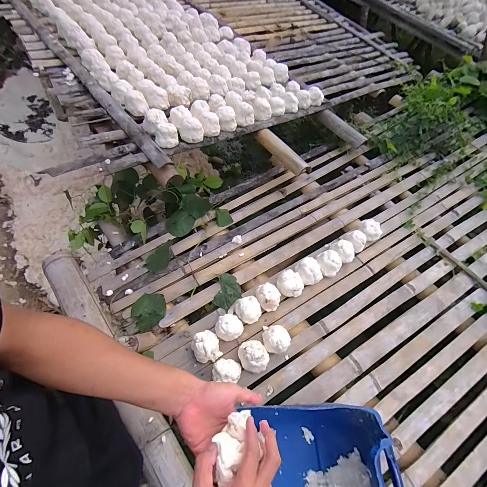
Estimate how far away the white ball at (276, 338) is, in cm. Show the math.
Endpoints: (276, 324), (276, 354)
Physical size ≈ 7.8 cm
Apparent size = 354 - 324 = 30 px
Focal length ≈ 260 px
Depth = focal length × physical size / apparent size = 260 × 7.8 / 30 = 67.6 cm
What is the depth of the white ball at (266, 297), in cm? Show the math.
Endpoints: (268, 282), (268, 312)
Physical size ≈ 8.5 cm
Apparent size = 312 - 282 = 30 px
Depth = focal length × physical size / apparent size = 260 × 8.5 / 30 = 73.7 cm
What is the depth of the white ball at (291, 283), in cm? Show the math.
Endpoints: (290, 269), (290, 297)
Physical size ≈ 8.4 cm
Apparent size = 297 - 269 = 28 px
Depth = focal length × physical size / apparent size = 260 × 8.4 / 28 = 78.0 cm
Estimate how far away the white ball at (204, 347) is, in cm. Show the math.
Endpoints: (200, 331), (211, 362)
Physical size ≈ 8.1 cm
Apparent size = √((211 - 200)² + (362 - 331)²) = 33 px
Depth = focal length × physical size / apparent size = 260 × 8.1 / 33 = 63.8 cm
